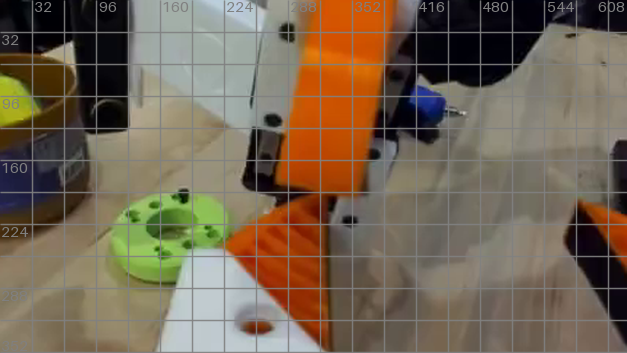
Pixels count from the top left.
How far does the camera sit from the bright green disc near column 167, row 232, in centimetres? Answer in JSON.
{"answer_cm": 42.1}
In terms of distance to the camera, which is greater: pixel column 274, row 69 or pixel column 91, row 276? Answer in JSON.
{"answer": "pixel column 91, row 276"}
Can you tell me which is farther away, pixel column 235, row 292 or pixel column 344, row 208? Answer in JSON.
{"answer": "pixel column 344, row 208"}
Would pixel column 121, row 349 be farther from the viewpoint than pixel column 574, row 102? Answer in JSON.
{"answer": false}
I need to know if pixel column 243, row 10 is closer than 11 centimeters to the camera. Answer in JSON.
{"answer": false}
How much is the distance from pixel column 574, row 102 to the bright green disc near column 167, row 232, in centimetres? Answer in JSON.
{"answer_cm": 50.7}
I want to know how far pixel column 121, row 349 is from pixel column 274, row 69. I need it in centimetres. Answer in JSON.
{"answer_cm": 21.9}
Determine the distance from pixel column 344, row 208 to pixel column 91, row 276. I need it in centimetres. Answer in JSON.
{"answer_cm": 23.6}
